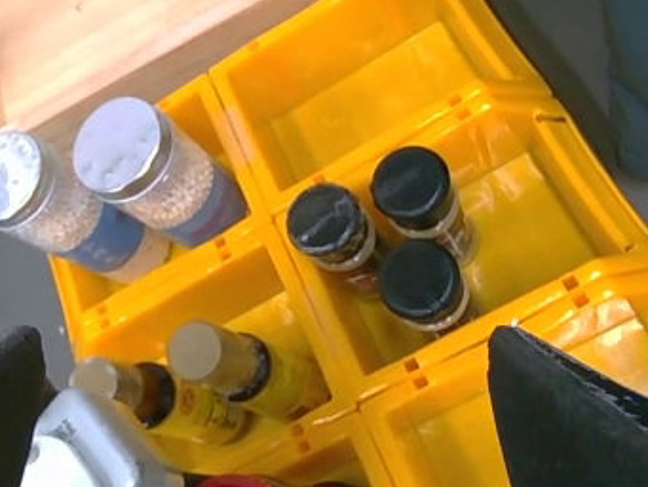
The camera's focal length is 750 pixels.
- pixel <50, 328> depth from viewpoint: 22 inches
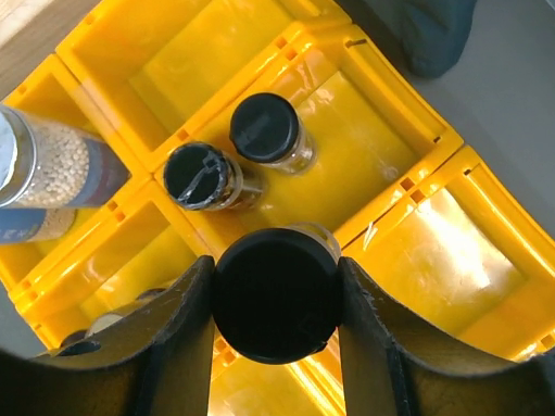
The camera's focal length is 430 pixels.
- pixel <168, 244> depth from viewpoint: 14 inches
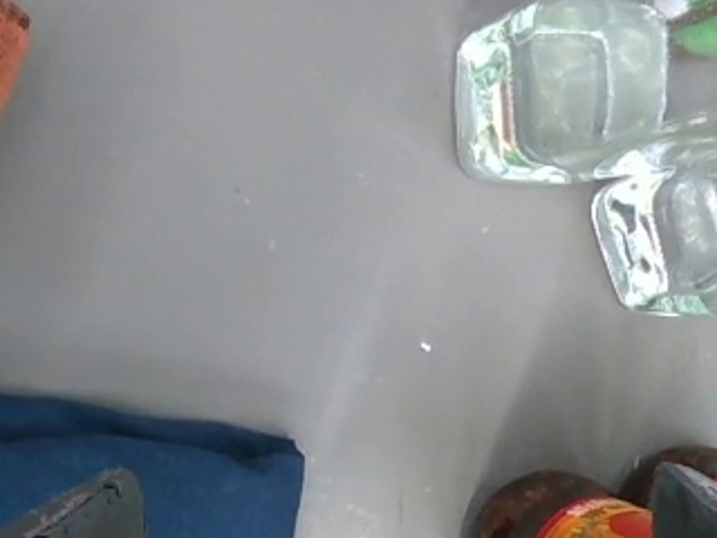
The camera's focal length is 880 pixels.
- pixel <314, 332> depth from viewpoint: 12 inches
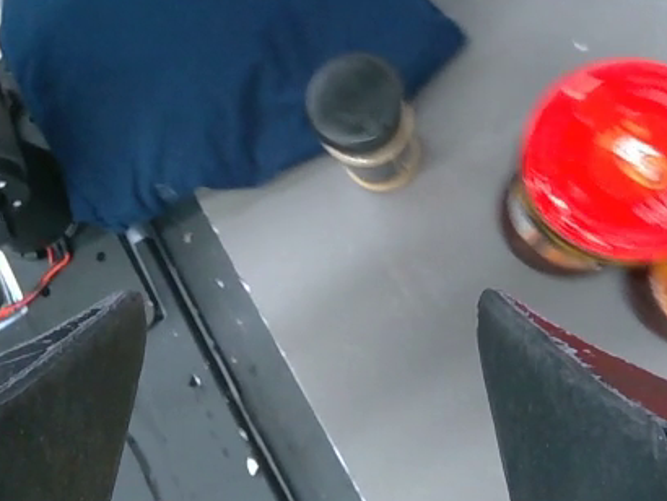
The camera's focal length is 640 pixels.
- pixel <287, 290> depth from viewpoint: 14 inches
